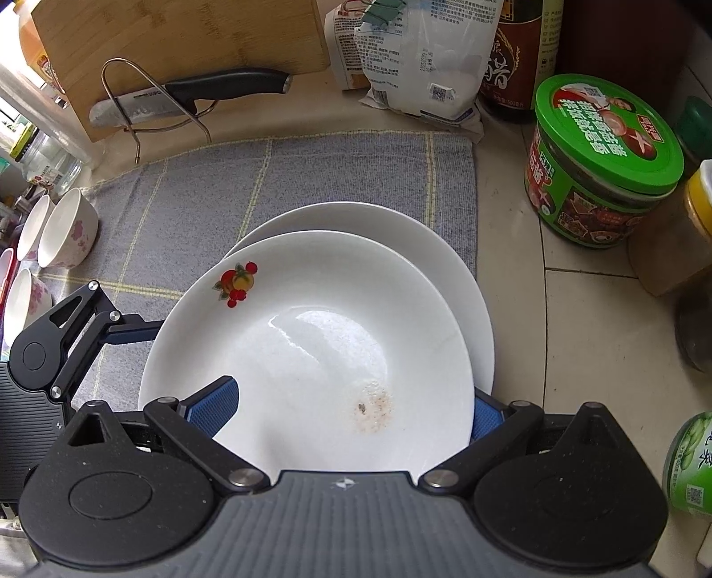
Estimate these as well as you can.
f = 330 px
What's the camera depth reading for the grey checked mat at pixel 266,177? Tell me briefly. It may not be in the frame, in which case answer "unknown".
The camera is separated from the grey checked mat at pixel 266,177 by 263mm.
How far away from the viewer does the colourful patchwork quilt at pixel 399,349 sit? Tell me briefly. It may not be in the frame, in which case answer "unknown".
unknown
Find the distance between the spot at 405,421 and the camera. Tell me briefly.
Seen from the camera, the spot at 405,421 lies at a depth of 130mm.
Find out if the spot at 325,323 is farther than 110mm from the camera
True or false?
True.
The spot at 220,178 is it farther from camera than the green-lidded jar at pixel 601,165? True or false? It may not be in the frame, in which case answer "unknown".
True.
